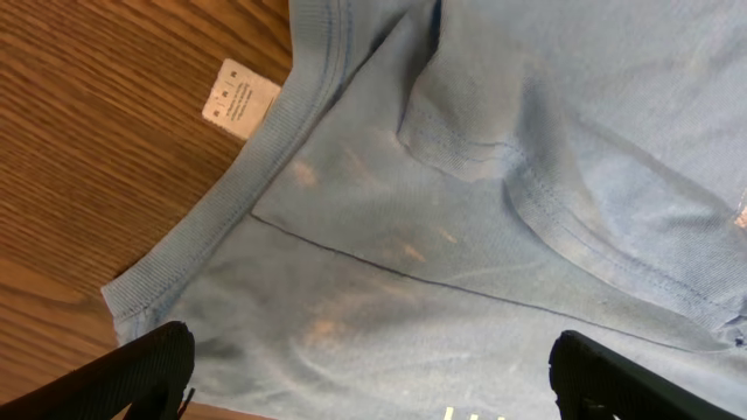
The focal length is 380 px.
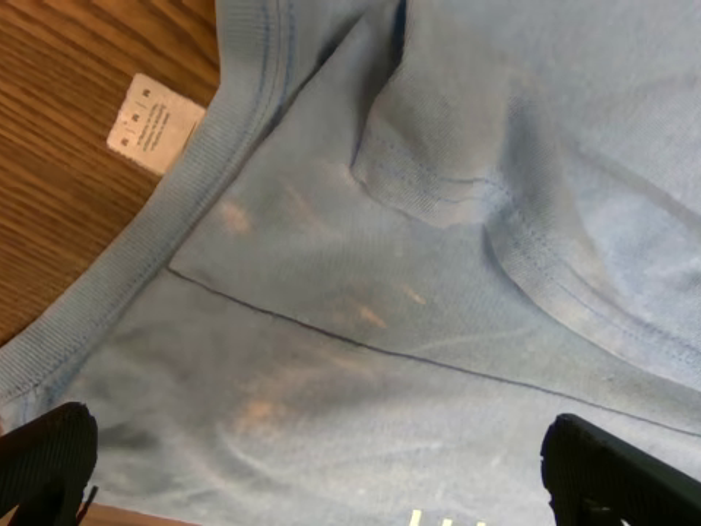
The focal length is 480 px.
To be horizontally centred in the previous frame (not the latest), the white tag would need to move right.
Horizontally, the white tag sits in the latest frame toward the left.
